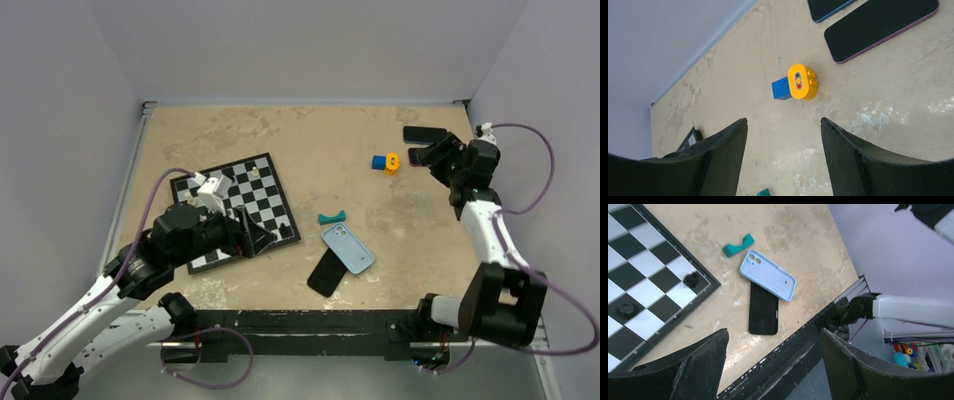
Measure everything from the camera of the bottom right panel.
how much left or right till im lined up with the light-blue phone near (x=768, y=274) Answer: I'd say 3.0 cm to the left.
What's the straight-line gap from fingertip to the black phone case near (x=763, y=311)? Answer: I estimate 28.0 cm.
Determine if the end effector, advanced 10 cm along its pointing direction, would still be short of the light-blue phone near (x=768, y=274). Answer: Yes.
